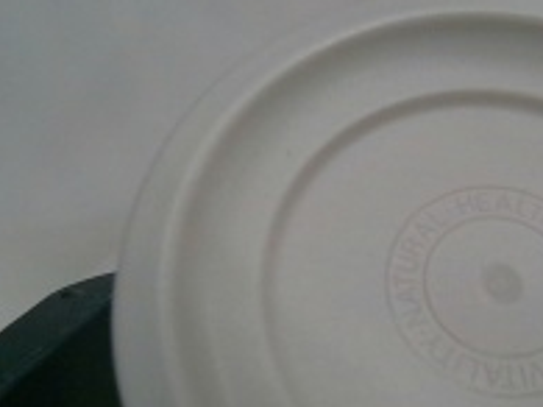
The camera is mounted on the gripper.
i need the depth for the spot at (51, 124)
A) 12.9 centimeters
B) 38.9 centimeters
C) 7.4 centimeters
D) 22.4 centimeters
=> A)
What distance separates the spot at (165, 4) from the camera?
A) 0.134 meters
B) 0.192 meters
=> A)
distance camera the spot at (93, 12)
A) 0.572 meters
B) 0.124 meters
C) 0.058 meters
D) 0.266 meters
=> B)
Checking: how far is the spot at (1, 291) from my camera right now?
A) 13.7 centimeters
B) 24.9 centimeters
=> A)
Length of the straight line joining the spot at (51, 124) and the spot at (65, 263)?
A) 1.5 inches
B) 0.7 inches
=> A)
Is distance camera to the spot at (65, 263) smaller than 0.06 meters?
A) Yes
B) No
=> B)
